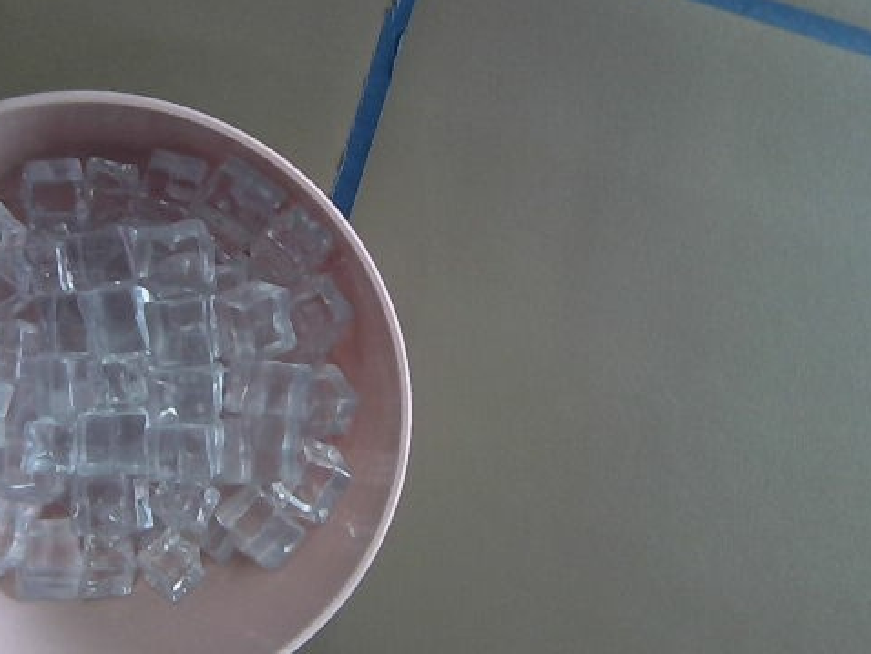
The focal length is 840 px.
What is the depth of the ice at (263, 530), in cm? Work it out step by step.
True size ≈ 3.1 cm
Endpoints: (229, 495), (287, 556)
Size in the image = √((287 - 229)² + (556 - 495)²) = 84 px
Depth = focal length · true size / size in the image = 840 · 3.1 / 84 = 31.0 cm
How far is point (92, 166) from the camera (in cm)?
30.9
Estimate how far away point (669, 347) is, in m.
0.364
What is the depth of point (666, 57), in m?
0.353
